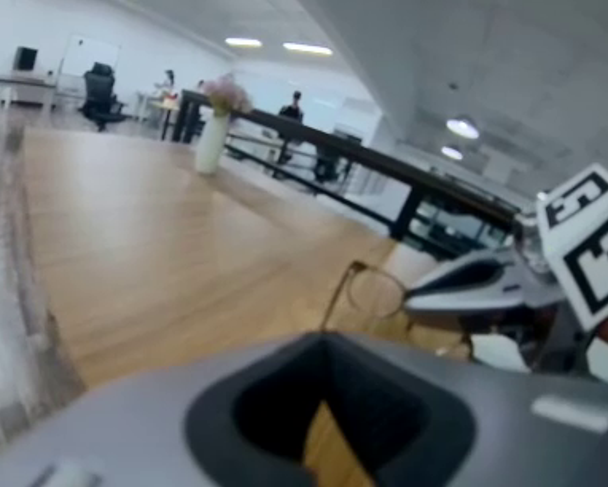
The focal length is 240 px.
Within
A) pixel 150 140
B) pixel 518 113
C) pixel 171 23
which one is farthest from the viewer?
pixel 171 23

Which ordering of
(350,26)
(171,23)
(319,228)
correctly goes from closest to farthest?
(319,228) → (350,26) → (171,23)

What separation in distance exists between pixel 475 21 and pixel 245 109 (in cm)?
360.5

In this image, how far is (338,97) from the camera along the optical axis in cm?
437.5

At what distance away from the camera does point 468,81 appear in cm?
312.9

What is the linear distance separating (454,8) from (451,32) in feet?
1.598

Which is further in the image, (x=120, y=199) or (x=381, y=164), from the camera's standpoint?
(x=381, y=164)

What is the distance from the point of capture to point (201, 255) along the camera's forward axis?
332 mm

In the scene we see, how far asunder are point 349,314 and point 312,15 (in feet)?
8.494

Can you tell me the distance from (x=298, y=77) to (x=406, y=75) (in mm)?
2367

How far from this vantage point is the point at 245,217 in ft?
1.665

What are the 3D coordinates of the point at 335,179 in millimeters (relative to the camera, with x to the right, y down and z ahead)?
(548, -1144, 4108)

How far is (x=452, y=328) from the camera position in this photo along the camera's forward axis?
6.63 inches

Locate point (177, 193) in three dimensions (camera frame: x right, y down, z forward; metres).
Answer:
(-0.278, -0.104, 0.486)

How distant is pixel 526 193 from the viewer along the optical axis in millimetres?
4281

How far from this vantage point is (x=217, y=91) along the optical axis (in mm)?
529

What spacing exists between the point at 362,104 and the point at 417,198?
174.00 inches

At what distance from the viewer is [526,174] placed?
4.093 meters

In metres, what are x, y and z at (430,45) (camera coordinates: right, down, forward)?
(1.993, -3.108, 2.725)

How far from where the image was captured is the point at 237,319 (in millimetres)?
256

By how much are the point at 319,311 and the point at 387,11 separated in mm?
3524

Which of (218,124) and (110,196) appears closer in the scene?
(110,196)

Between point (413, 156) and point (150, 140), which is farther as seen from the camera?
point (413, 156)
